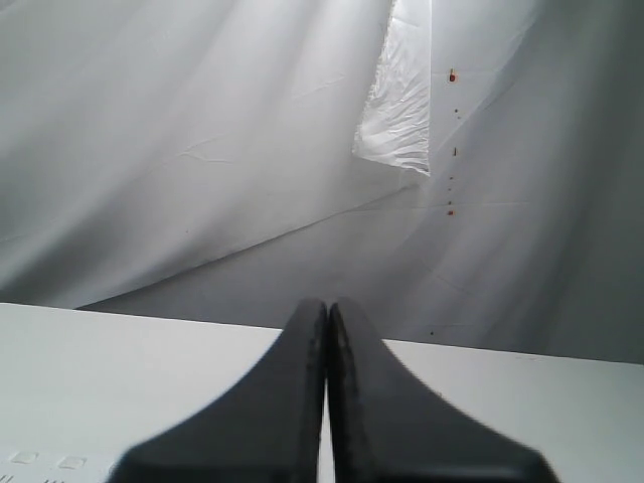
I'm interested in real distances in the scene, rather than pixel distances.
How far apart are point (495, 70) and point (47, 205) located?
912 mm

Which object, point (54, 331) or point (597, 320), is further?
point (597, 320)

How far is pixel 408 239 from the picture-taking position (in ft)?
3.284

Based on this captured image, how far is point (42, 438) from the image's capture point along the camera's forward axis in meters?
0.480

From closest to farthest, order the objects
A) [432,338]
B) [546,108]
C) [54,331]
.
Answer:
1. [54,331]
2. [546,108]
3. [432,338]

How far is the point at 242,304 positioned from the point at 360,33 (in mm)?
594

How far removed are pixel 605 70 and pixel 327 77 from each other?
0.501 m

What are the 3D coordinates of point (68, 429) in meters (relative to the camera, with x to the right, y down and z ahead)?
(-0.250, 0.207, 0.496)

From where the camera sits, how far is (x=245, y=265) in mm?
1038

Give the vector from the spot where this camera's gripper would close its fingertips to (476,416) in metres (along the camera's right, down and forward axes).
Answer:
(0.169, 0.182, 0.428)

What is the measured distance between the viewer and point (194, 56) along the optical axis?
0.914 meters

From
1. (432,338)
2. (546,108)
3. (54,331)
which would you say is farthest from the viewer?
(432,338)

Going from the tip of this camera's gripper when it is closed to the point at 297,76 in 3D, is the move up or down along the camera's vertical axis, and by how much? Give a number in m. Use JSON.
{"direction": "up", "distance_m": 0.298}

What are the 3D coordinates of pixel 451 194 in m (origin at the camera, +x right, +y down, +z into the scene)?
(0.255, -0.049, 0.972)

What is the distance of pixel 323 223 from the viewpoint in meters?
1.003

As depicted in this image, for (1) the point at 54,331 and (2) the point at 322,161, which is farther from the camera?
(2) the point at 322,161

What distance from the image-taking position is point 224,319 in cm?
107.6

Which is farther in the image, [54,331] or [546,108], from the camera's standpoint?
[546,108]

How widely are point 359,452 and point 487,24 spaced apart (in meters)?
0.959

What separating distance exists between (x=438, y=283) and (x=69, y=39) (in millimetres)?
845

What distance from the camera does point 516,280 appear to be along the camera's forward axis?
3.291ft

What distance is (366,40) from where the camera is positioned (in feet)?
2.959

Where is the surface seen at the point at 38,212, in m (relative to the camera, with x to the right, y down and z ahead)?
(-0.576, -0.014, 1.022)

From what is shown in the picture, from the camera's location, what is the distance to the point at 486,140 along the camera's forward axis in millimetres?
944

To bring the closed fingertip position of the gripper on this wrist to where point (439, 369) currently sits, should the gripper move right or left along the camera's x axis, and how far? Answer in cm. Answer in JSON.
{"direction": "right", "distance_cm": 15.1}

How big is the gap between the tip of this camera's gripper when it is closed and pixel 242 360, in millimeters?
554

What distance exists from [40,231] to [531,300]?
1.014 meters
